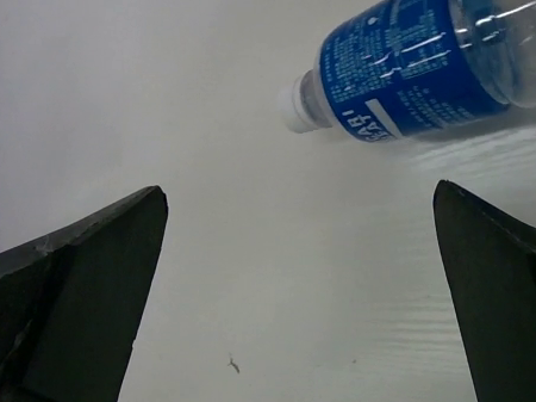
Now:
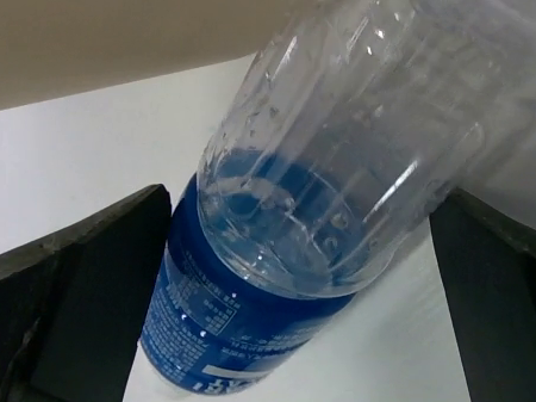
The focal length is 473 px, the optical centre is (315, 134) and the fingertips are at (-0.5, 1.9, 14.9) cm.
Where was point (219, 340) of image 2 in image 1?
[403, 83]
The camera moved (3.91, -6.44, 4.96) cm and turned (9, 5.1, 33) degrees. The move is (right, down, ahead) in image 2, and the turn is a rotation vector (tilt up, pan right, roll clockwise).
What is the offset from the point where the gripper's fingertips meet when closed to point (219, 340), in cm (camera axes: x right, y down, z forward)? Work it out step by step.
Same point in image 1: (403, 83)
Lens distortion: small
Without the rotation = (403, 83) rotated by (-9, -5.1, -33) degrees = (341, 127)
Parallax in y = 127 − 340 = -213 px
Pixels from centre = 127 − 134 = -7 px
Depth = (focal length × move down − pixels from centre × move ahead) ÷ parallax = (473 × (-6.44) − (-7) × 4.96) ÷ (-213) = (-3046.12 − (-34.72)) ÷ (-213) = -3011.4 ÷ (-213) = 14.1 cm
Right of the camera = (x − centre x) × depth ÷ focal length = (219 − 315) × 14.1 ÷ 473 = -2.9 cm
Down from the camera = (y − centre y) × depth ÷ focal length = (340 − 134) × 14.1 ÷ 473 = 6.1 cm
From the fingertips = (right, down, depth) − fingertips = (-2.9, 6.1, 14.1) − (-0.5, 1.9, 14.9) = (-2.4, 4.2, -0.8) cm
Would the fingertips close on that exact spot? no
